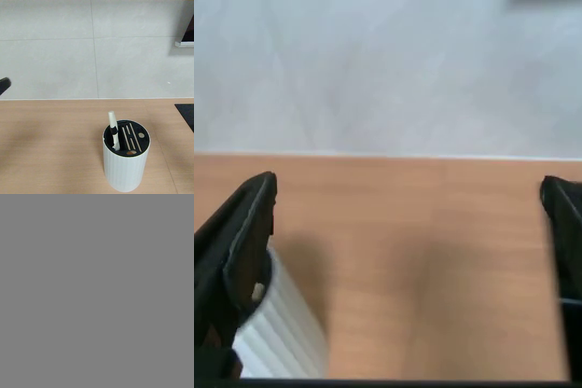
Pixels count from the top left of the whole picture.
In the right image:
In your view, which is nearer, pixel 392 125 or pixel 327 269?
pixel 327 269

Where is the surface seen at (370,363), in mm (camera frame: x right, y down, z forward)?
(-24, 221, 459)

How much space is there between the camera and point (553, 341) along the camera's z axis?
1.483 feet

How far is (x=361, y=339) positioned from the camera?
0.486 meters

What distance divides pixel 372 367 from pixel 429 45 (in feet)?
1.698

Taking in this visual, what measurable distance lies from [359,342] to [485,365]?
0.167 m

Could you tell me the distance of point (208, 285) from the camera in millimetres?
73

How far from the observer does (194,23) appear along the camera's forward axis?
0.682 m

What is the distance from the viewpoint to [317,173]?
2.568ft

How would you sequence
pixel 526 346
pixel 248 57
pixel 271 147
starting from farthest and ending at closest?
pixel 271 147
pixel 248 57
pixel 526 346

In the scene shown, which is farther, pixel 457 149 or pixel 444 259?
pixel 457 149

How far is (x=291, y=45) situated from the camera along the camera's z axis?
2.196ft

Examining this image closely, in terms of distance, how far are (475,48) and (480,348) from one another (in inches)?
18.61

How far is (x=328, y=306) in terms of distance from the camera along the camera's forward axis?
1.739 feet

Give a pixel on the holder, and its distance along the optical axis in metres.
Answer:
(285, 324), 0.366 metres

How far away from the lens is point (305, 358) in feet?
1.343

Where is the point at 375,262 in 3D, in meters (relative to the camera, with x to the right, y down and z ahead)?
(-0.021, 0.112, 0.581)

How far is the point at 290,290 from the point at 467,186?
422mm
